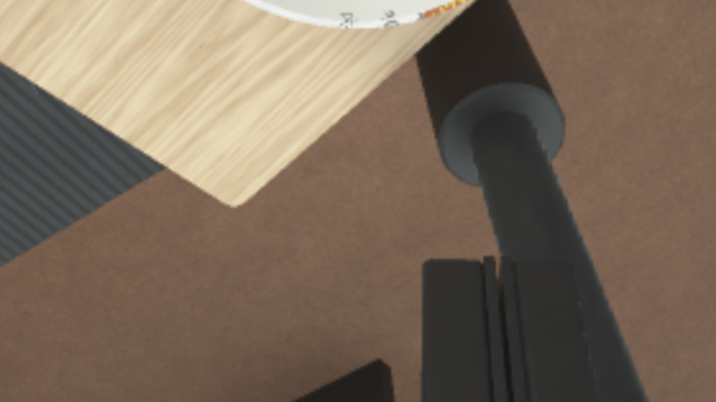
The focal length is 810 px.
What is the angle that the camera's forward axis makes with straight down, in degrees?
41
